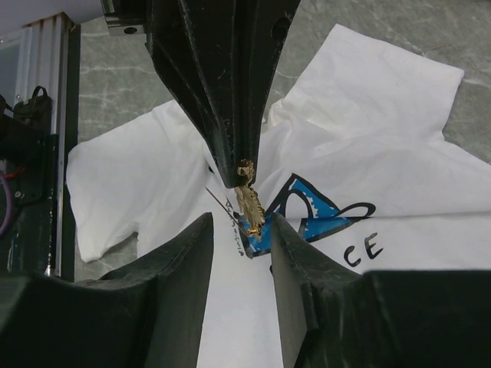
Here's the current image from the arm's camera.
In which direction and by how much should the end effector translate sideways to align with the white cloth at pixel [354, 146]? Give it in meters. right by 0.12 metres
What's the remaining forward stroke to the white cloth at pixel [354, 146]? Give it in meters. 0.18 metres
